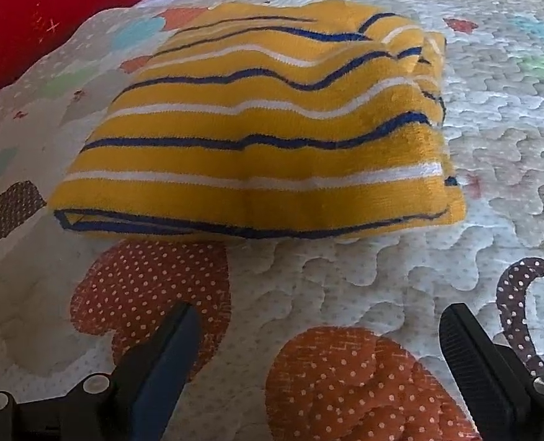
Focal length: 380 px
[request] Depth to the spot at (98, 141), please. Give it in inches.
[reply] 7.5 in
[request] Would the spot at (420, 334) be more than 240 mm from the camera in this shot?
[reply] no
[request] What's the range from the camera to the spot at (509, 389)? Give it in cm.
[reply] 6.6 cm
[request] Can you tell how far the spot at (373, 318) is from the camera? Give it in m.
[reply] 0.148 m
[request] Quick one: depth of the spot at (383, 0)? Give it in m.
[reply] 0.439 m
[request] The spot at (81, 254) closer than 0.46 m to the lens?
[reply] yes
